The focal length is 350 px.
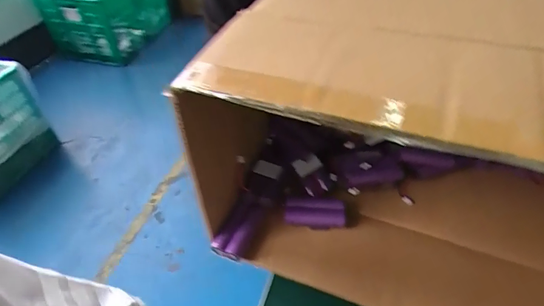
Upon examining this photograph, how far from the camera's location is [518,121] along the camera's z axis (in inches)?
7.15

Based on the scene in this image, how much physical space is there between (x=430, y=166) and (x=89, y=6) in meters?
1.92

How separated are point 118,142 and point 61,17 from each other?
2.573 ft

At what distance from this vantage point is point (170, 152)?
4.815ft

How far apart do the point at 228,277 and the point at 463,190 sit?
87.6cm

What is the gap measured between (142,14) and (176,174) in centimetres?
118.6

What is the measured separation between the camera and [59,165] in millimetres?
1510

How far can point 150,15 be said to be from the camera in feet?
6.69

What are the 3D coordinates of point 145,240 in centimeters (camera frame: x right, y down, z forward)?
(-45.5, 31.4, 123.9)

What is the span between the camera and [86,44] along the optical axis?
79.26 inches

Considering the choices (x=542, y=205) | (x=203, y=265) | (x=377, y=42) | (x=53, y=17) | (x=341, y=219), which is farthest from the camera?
(x=53, y=17)

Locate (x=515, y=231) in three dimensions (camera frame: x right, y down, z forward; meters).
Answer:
(0.314, 0.102, 0.446)

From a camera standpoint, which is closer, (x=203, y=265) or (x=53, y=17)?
(x=203, y=265)

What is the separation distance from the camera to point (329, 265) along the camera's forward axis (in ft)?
1.19

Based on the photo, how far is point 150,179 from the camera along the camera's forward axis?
1444 millimetres

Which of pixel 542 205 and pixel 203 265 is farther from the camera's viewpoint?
pixel 203 265

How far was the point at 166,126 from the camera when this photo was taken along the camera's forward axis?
4.982 ft

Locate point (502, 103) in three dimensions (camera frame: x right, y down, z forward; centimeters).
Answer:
(12.7, -2.7, 19.2)

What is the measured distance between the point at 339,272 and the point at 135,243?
1.05m

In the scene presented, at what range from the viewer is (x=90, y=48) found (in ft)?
6.61

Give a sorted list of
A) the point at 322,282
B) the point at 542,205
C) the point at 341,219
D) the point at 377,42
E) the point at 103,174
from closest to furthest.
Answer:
1. the point at 377,42
2. the point at 322,282
3. the point at 341,219
4. the point at 542,205
5. the point at 103,174

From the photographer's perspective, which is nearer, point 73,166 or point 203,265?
point 203,265

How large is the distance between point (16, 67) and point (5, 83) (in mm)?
73
